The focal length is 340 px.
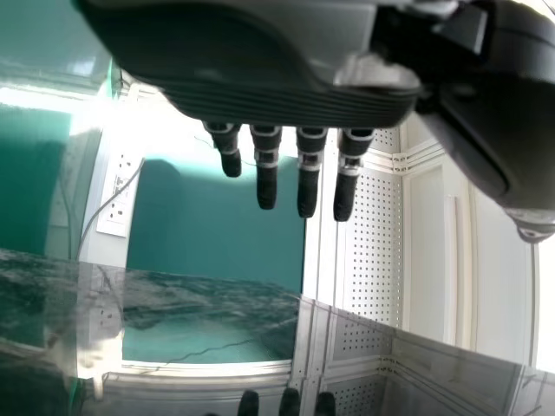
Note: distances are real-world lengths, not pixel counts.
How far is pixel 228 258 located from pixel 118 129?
245 mm

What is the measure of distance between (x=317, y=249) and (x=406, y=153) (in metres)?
0.290

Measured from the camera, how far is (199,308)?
0.144 m

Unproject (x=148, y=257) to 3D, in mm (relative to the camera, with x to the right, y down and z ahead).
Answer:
(-187, 82, 454)

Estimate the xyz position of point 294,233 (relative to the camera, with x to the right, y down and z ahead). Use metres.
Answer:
(0.015, 0.058, 0.580)

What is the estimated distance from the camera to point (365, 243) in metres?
0.630

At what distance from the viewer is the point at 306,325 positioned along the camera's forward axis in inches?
5.66

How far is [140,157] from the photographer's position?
461mm

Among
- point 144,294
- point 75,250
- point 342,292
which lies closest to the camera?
point 144,294

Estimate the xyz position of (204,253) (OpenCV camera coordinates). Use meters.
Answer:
(-0.118, 0.080, 0.496)

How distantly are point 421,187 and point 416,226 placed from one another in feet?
0.257

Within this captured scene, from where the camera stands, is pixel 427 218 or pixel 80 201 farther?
pixel 427 218

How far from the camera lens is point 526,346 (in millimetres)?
417

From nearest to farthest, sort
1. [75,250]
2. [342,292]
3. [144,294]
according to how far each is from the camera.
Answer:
1. [144,294]
2. [75,250]
3. [342,292]

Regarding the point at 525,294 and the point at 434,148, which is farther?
the point at 434,148

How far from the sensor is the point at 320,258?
58.4cm

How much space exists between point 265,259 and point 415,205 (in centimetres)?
32.3

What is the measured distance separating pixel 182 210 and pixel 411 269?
43.4 cm

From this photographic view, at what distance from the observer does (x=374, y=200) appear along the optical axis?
66.6 centimetres

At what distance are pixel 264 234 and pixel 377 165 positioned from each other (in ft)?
0.938

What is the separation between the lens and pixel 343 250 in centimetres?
60.7

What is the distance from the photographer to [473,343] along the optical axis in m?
0.493
